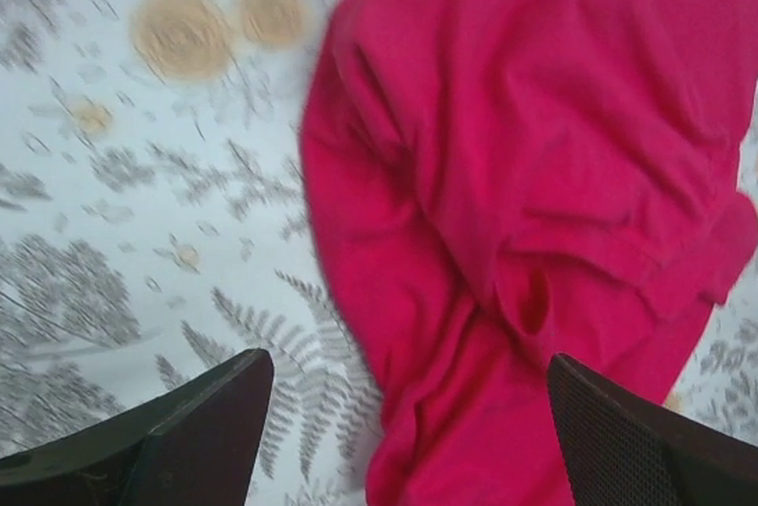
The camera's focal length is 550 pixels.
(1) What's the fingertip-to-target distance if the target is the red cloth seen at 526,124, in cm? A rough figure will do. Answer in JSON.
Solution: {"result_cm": 14}
